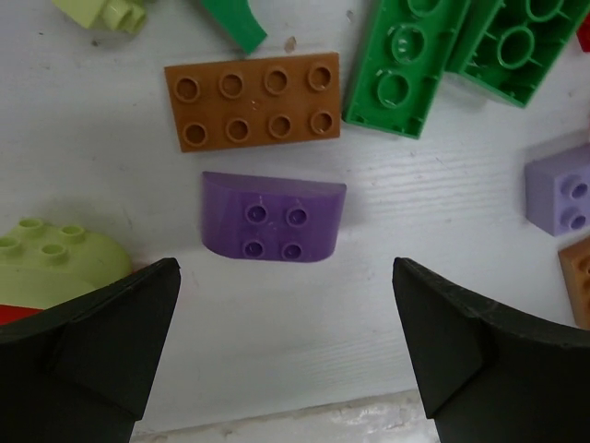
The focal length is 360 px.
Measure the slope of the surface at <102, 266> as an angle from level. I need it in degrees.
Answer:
86°.
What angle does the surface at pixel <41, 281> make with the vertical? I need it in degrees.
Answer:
89°.
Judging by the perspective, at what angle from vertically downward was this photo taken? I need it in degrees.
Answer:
26°.
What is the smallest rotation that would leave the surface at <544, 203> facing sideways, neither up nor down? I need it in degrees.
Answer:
2°.
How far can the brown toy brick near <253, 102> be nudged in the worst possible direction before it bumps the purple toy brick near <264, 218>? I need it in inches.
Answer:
0.4 in.
